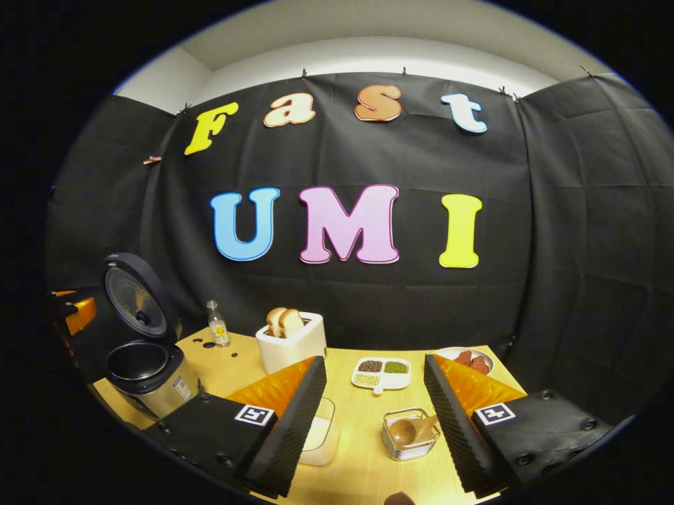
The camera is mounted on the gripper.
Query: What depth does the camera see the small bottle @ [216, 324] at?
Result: 65.6 centimetres
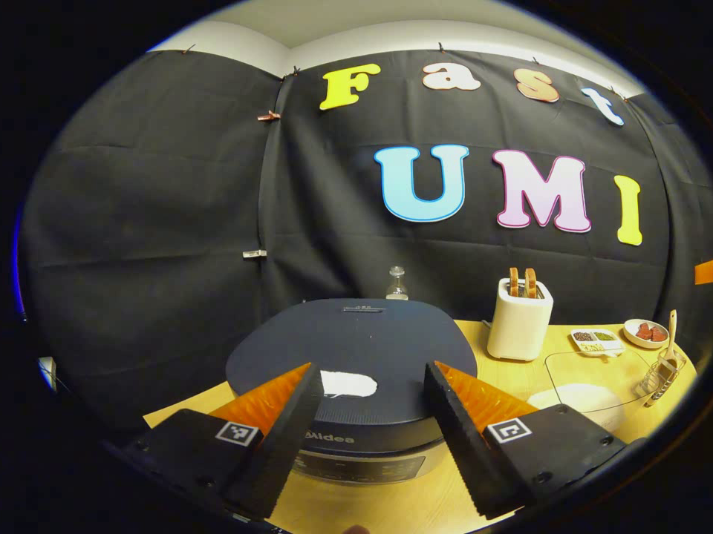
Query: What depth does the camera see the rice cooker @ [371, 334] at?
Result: 23.4 centimetres
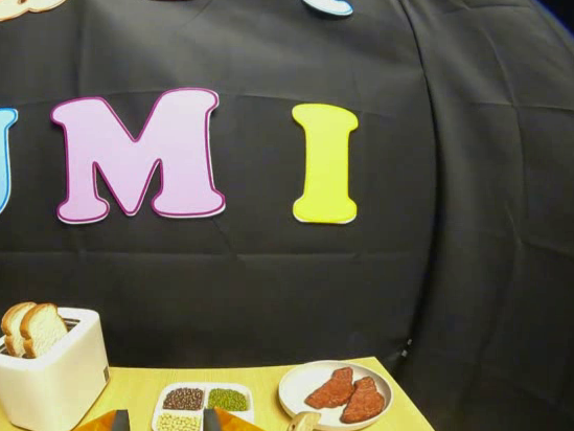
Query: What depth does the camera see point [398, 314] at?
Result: 84.3 centimetres
